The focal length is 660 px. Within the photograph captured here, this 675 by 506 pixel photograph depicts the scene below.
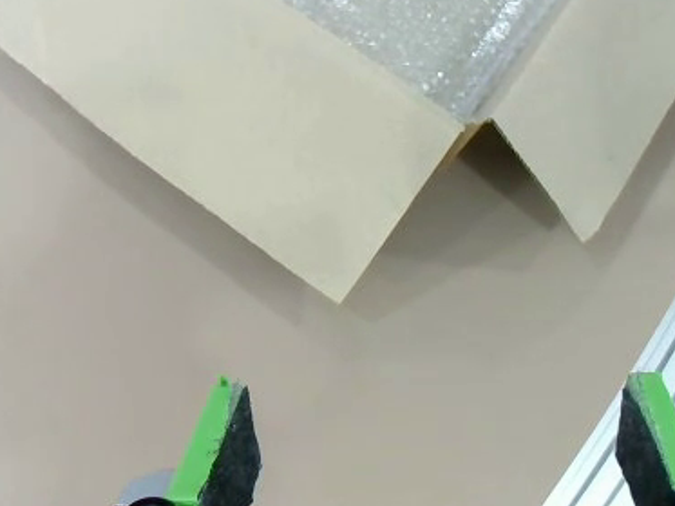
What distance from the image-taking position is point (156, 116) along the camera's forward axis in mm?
375

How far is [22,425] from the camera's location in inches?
15.69

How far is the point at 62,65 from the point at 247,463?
13.37 inches

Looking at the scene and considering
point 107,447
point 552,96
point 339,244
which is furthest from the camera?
point 107,447

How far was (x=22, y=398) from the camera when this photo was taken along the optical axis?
40.0 cm

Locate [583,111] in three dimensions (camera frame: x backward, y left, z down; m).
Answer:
(-0.345, -0.138, -0.080)

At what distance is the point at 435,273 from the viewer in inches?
16.27

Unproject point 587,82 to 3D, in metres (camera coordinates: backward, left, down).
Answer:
(-0.341, -0.140, -0.096)

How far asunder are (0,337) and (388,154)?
28.6 centimetres

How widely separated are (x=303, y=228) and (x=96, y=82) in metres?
0.160

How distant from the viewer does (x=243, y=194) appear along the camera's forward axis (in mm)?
374

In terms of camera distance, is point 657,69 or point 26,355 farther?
point 26,355

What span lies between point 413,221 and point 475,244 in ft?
0.140

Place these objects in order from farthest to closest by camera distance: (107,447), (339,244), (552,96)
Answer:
(107,447), (339,244), (552,96)

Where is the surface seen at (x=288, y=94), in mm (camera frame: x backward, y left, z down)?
(-343, 27, -84)

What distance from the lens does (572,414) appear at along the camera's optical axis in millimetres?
404

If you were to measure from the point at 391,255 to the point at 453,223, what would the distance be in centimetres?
4.5

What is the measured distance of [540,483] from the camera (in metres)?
0.399

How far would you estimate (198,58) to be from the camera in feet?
1.156

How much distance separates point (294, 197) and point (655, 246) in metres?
0.251

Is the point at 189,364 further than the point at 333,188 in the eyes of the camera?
Yes

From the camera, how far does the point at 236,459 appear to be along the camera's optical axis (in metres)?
0.125

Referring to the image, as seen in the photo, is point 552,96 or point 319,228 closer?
point 552,96
